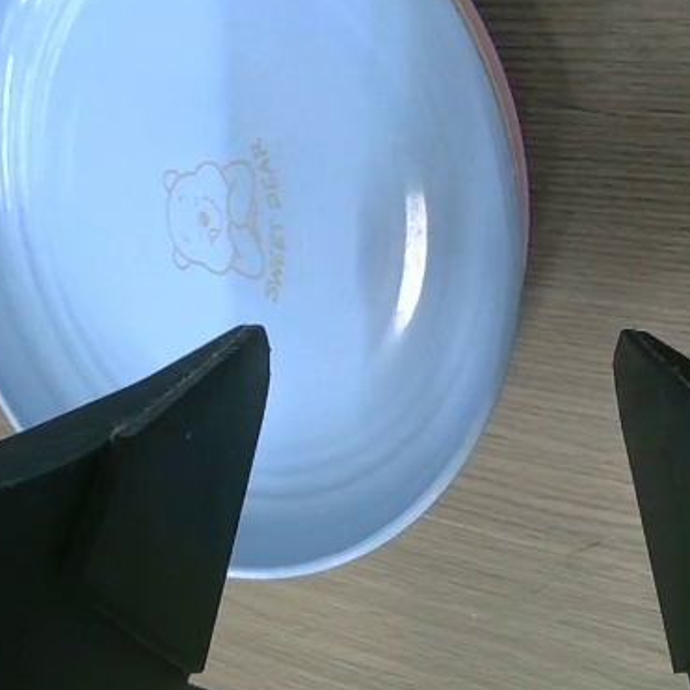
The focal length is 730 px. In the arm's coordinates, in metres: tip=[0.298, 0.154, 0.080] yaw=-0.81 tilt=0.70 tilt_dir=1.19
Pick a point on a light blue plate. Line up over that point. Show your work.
Light blue plate: pixel (214, 106)
Spot straight below the gripper: (477, 305)
Error right in the picture ≈ -0.082 m
Error up in the picture ≈ 0.045 m
Picture right, in the arm's axes = (cos(yaw), sin(yaw)) = (cos(-0.81), sin(-0.81)) = (0.689, -0.724)
Picture up, in the arm's axes = (-sin(yaw), cos(yaw)) = (0.724, 0.689)
Move = error right × picture right + error up × picture up = -0.082 × (0.689, -0.724) + 0.045 × (0.724, 0.689) = (-0.024, 0.090) m
Target = tip + move = (0.298, 0.154) + (-0.024, 0.090) = (0.274, 0.244) m
Length of the move = √((-0.024)² + 0.090²) = 0.093 m
Lined up already (within 0.02 m)? 0.093 ≥ 0.02, so no
